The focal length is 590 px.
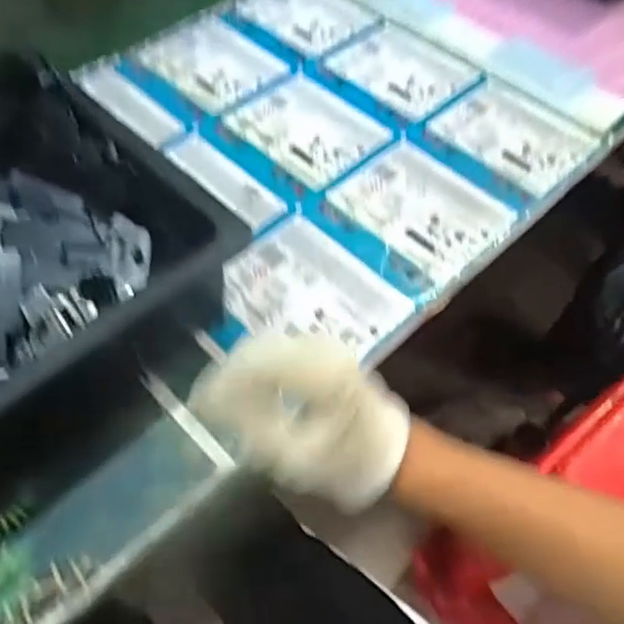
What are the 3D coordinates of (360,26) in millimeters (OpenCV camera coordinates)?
(56, -332, 688)

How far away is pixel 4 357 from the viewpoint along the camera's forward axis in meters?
0.349

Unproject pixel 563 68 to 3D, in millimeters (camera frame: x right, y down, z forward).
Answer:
(278, -269, 655)

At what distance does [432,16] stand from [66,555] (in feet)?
2.255

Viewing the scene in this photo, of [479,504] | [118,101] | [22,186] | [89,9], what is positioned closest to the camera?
[479,504]

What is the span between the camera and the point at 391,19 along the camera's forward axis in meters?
0.708

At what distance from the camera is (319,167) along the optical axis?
21.94 inches

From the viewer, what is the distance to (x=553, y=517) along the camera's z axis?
0.311 m

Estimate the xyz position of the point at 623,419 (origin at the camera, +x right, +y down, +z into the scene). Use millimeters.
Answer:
(343, 119, 652)

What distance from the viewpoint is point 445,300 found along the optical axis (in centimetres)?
47.6

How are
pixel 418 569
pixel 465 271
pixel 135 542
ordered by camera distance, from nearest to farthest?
pixel 135 542 < pixel 465 271 < pixel 418 569

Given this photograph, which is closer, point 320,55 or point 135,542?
point 135,542

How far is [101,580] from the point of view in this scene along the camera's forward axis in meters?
0.355

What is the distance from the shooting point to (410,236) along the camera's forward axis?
0.507 m

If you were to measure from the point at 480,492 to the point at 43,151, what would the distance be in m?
0.374

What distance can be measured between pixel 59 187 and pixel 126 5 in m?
1.051

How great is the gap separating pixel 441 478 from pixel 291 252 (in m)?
0.240

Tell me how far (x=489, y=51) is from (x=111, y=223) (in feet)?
1.577

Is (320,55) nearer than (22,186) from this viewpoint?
No

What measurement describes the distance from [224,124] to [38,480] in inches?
14.56

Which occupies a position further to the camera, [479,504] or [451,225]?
[451,225]

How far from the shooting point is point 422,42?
0.665m

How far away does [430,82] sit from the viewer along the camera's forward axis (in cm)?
62.7
